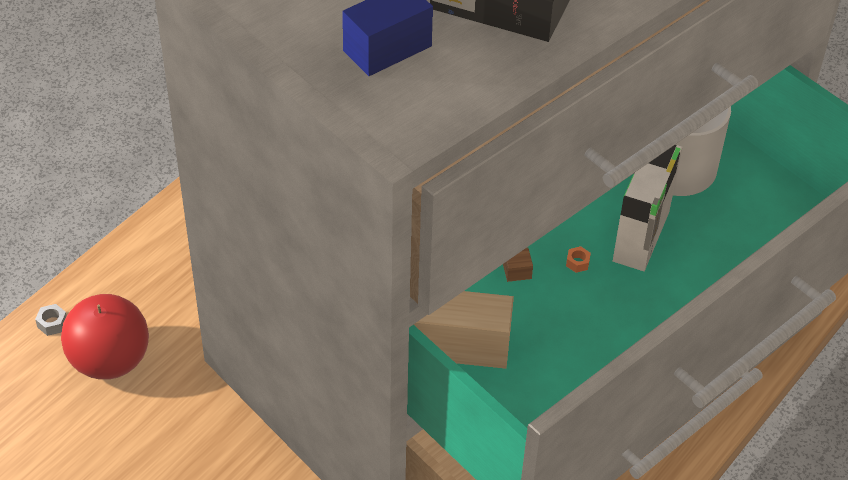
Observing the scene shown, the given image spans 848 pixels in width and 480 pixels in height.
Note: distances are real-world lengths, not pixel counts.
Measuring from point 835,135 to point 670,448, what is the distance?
0.31m

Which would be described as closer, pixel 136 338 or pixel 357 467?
pixel 357 467

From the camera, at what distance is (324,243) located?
1.20 metres

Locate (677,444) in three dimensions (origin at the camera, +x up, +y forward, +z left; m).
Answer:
(-0.176, 1.404, -0.218)

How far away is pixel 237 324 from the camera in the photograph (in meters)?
1.44

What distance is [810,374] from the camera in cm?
233.2

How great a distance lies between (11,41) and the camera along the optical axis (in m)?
2.74

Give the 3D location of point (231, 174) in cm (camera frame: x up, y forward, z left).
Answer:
(5.1, 127.0, 15.0)

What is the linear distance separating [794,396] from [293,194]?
4.249ft

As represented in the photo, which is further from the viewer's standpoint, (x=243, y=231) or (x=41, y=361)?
(x=41, y=361)

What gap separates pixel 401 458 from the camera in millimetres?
1335

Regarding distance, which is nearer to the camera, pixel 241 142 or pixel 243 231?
pixel 241 142

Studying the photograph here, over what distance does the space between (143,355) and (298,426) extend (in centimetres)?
17.9

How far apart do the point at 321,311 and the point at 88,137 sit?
4.675ft

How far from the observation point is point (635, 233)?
4.544ft

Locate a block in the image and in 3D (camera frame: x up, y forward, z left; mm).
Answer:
(519, 266), at (-23, 1393, -82)

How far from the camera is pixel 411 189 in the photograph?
1.09 m

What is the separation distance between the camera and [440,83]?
113.1 centimetres
